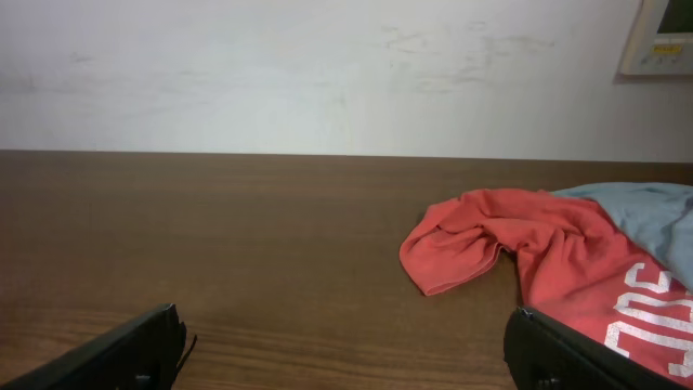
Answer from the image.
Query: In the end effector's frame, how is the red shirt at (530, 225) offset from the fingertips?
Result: 19.4 cm to the right, 11.1 cm down, 25.0 cm forward
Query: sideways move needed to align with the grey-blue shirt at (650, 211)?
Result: 29.2 cm to the right
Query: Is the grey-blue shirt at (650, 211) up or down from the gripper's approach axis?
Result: down
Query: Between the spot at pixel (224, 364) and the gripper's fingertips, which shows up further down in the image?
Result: the spot at pixel (224, 364)
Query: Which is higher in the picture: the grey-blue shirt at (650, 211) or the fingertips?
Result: the grey-blue shirt at (650, 211)
